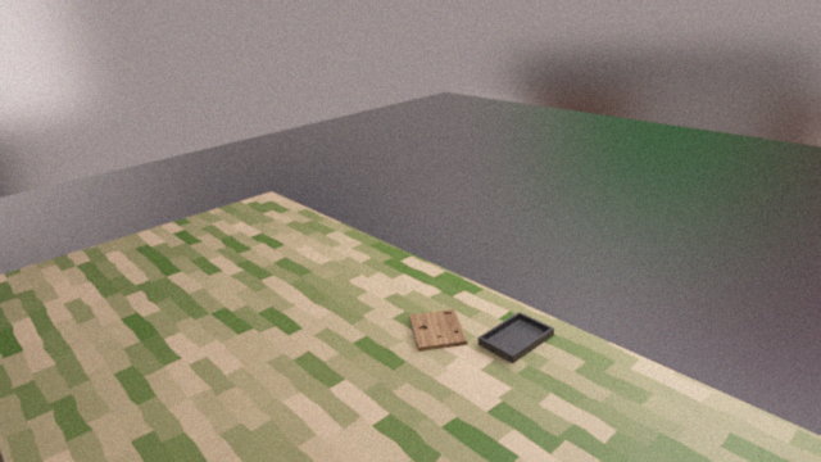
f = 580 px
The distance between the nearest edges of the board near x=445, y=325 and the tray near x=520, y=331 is 1.7 centimeters.
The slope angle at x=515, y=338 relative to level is 0°.
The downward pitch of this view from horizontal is 24°.
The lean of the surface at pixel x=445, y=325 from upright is 90°.
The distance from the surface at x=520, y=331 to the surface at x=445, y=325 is 12.7 centimeters.
